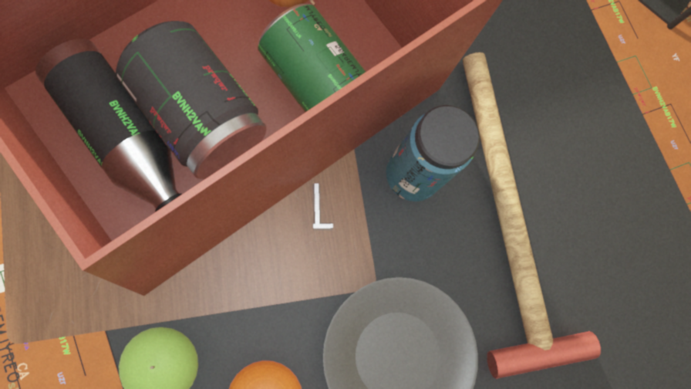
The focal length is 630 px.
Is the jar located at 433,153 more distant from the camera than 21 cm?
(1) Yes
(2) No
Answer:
(1)
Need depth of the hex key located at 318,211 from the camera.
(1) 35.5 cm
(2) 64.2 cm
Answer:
(2)
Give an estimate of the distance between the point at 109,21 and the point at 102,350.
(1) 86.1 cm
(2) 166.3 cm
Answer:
(1)
